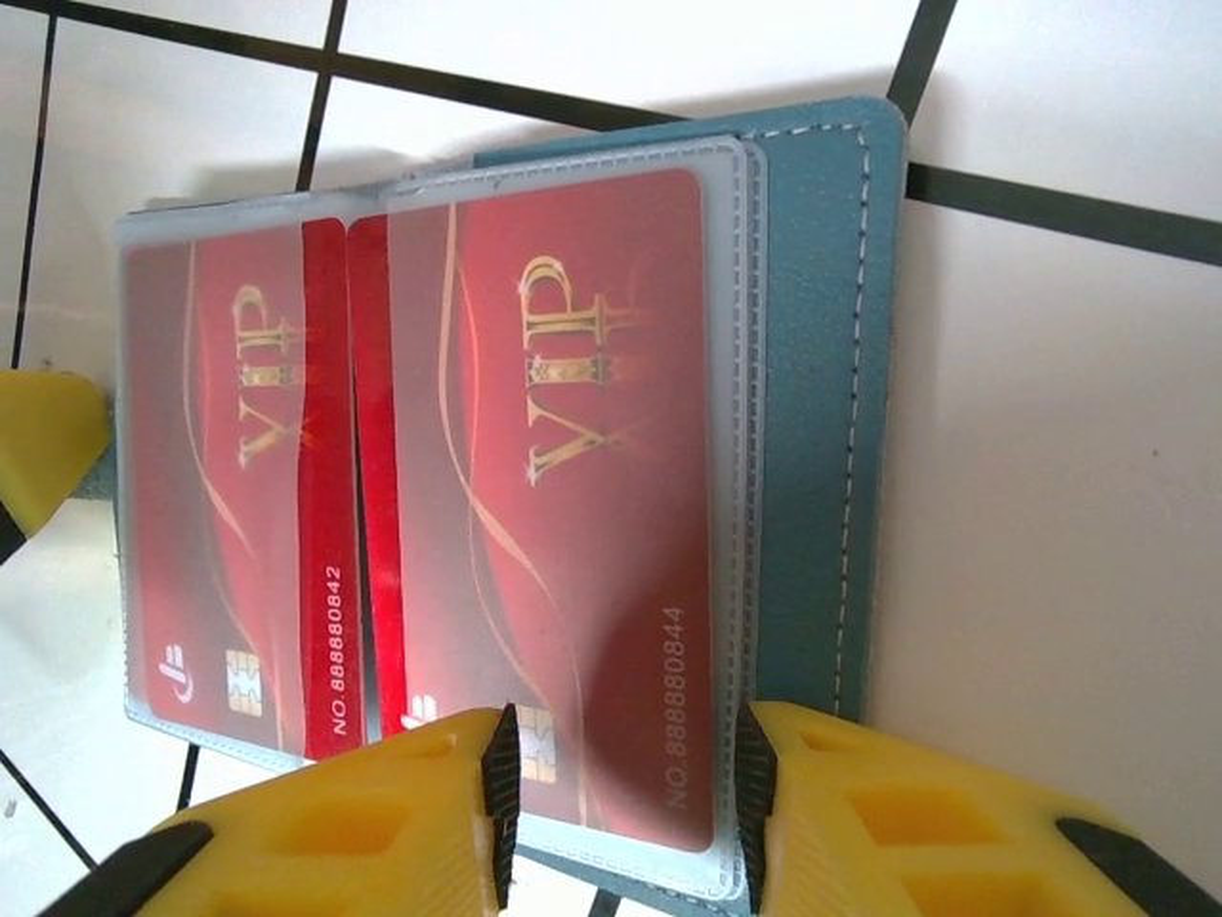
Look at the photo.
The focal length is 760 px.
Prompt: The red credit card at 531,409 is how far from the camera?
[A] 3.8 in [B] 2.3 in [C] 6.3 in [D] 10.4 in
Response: [A] 3.8 in

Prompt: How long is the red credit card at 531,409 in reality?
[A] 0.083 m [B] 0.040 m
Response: [A] 0.083 m

